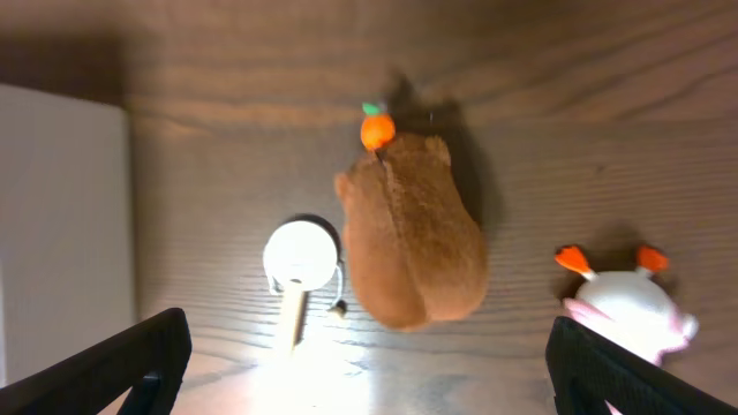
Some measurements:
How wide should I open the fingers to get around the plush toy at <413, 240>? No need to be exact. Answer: Roughly 7 cm.
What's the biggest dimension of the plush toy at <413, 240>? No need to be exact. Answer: Roughly 12 cm.
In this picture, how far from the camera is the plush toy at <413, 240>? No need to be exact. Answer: Roughly 19 cm.
